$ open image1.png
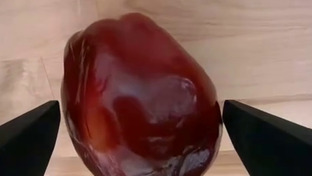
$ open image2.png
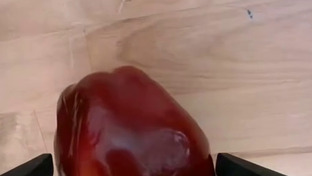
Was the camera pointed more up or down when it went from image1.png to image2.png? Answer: up
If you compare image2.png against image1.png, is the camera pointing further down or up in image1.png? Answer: down
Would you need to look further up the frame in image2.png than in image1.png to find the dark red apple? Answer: no
